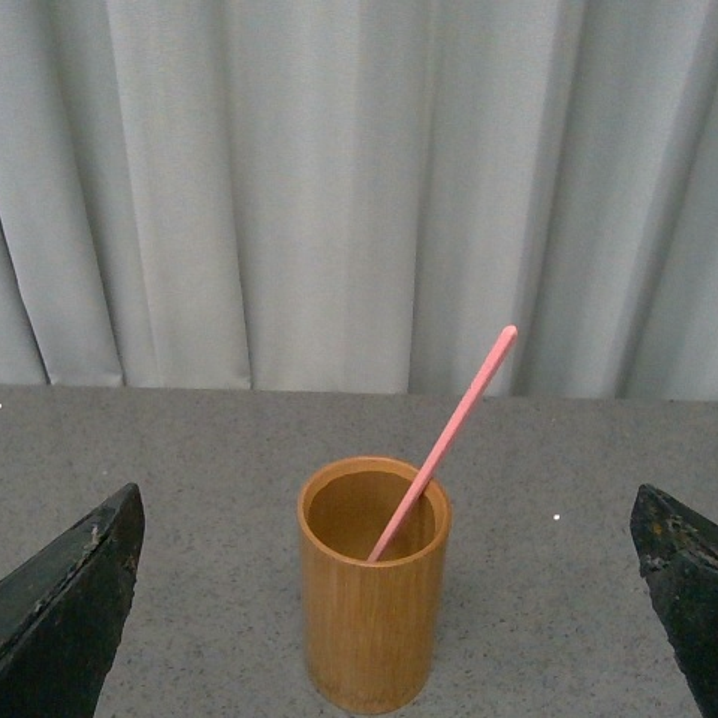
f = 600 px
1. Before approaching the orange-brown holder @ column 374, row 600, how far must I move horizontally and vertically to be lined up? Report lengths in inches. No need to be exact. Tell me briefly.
Move the gripper 1 inch to the right and 7 inches down.
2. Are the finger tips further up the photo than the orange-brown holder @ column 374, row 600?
Yes.
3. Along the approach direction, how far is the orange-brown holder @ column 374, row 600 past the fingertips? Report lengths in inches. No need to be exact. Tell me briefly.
Roughly 5 inches ahead of the tips.
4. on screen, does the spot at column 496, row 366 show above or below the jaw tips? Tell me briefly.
The spot at column 496, row 366 appears above the jaw tips in the picture.
